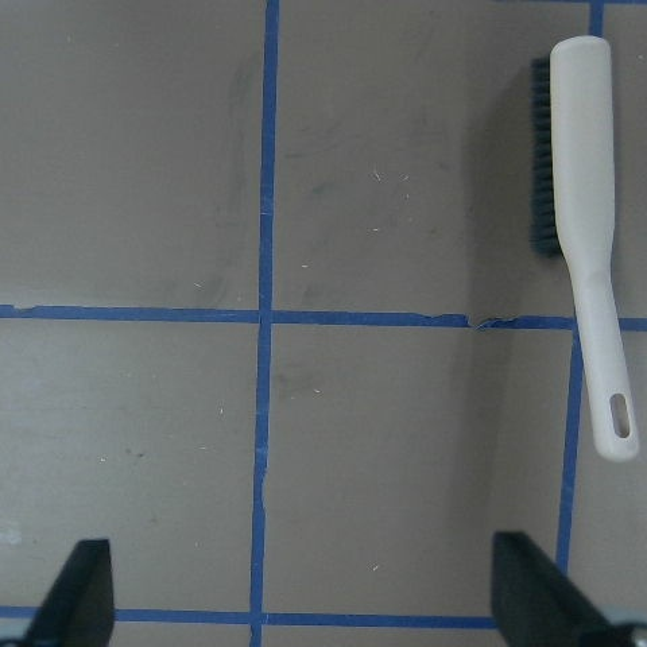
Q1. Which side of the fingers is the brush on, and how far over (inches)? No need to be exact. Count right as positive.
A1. 8

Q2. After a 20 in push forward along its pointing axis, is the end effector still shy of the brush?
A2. no

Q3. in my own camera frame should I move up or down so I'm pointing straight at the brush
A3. up

